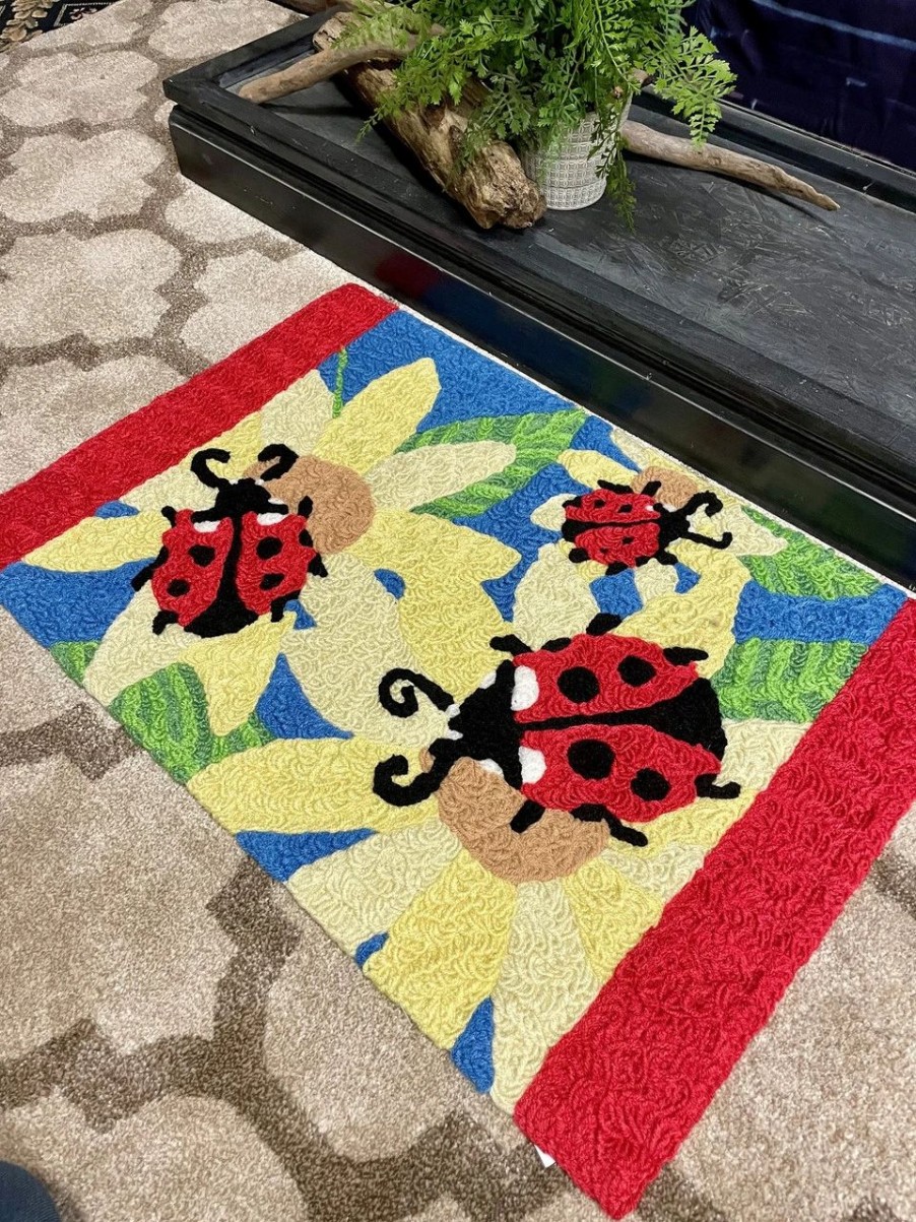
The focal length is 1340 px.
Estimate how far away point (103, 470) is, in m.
1.797
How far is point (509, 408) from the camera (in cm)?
184.7
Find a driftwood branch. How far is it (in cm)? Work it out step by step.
Pixel: (499, 162)
Endpoints: (249, 83), (831, 210)
Apparent size = √((831 − 249)² + (210 − 83)²) = 596 px
Physical size ≈ 84.6 cm
Distance from the camera = focal length × physical size / apparent size = 1340 × 84.6 / 596 = 190.2 cm
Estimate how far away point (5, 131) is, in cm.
240.0
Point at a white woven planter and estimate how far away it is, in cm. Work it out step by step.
Pixel: (570, 169)
Endpoints: (544, 198), (627, 103)
Apparent size = √((627 − 544)² + (198 − 103)²) = 126 px
Physical size ≈ 17.5 cm
Distance from the camera = focal length × physical size / apparent size = 1340 × 17.5 / 126 = 186.1 cm
